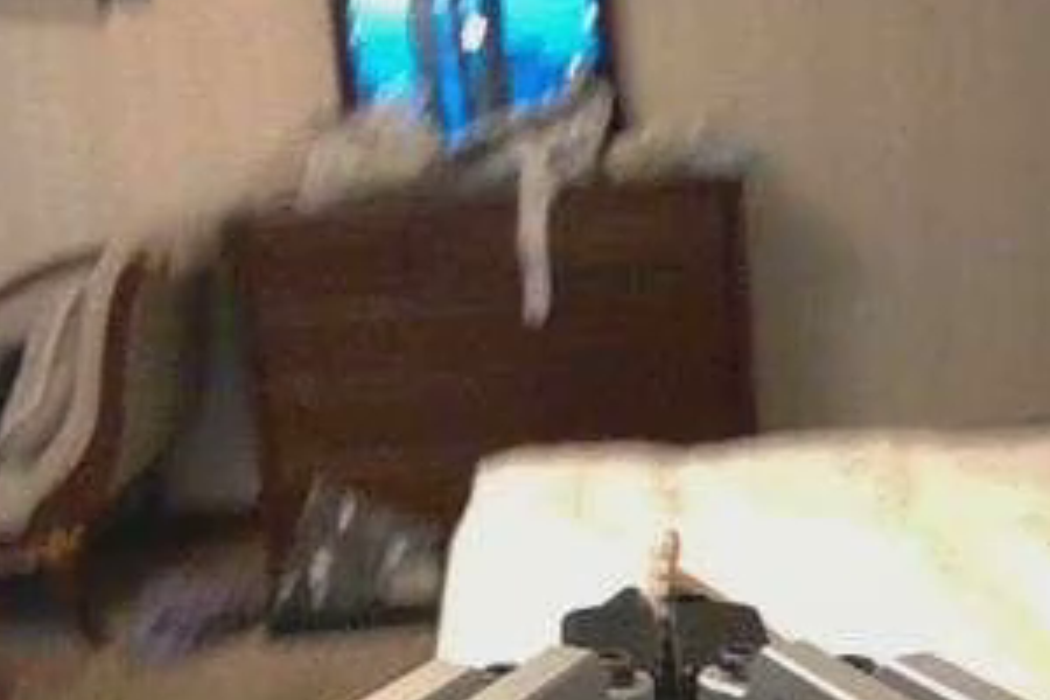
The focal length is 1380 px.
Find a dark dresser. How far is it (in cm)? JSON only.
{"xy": [404, 365], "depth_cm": 316.2}
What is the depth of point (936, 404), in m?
3.764
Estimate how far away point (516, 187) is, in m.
3.108
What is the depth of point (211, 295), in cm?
344.8
